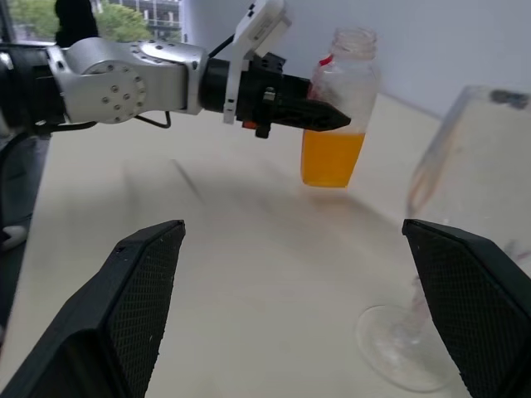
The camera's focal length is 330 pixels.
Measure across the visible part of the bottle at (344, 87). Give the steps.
Actual span ≈ 16.6 cm
Edge pixels: (324, 186), (356, 29)
Span in the image = √((356 - 324)² + (186 - 29)²) = 160 px
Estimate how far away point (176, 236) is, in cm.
9.6
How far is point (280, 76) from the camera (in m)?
0.31
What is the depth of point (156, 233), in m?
0.08
